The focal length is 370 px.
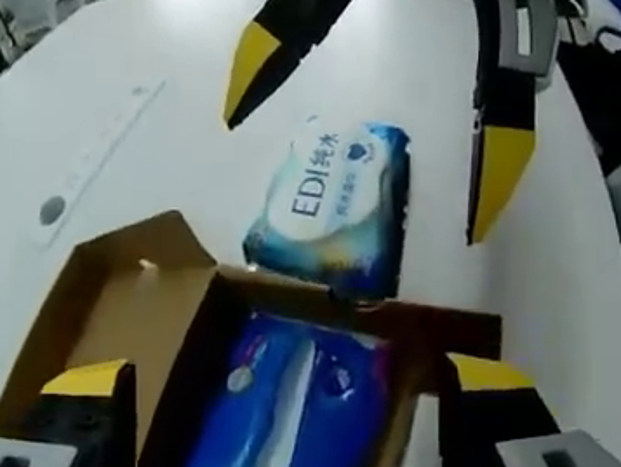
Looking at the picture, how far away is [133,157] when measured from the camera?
37.9 cm

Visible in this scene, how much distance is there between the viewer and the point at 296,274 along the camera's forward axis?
248 millimetres

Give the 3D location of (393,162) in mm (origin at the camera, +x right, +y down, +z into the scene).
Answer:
(63, -52, 271)

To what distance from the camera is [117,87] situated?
0.47m

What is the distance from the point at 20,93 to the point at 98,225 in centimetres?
50.3

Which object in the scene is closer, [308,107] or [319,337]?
[319,337]

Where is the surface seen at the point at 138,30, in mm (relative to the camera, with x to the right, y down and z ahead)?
(-334, -396, 590)

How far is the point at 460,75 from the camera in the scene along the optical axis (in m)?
0.41

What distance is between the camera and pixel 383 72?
422 mm

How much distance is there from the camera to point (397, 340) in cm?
20.3

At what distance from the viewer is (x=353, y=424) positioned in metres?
0.18

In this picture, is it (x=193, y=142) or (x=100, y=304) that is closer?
(x=100, y=304)

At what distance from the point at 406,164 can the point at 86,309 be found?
302 millimetres

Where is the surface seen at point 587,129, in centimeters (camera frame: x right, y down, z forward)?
(34.5, -11.7, 34.8)

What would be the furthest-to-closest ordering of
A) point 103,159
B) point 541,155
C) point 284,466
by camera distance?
point 103,159 > point 541,155 > point 284,466

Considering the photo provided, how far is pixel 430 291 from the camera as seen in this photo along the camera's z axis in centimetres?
26.9

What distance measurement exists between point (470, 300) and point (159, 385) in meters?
0.22

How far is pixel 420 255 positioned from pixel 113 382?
0.809 ft

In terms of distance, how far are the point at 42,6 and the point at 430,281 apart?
2933 mm

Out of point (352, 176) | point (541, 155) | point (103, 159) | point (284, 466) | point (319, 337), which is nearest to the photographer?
point (284, 466)

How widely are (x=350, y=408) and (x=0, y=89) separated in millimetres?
922

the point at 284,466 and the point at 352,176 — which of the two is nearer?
the point at 284,466

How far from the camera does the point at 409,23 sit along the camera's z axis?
49.4cm
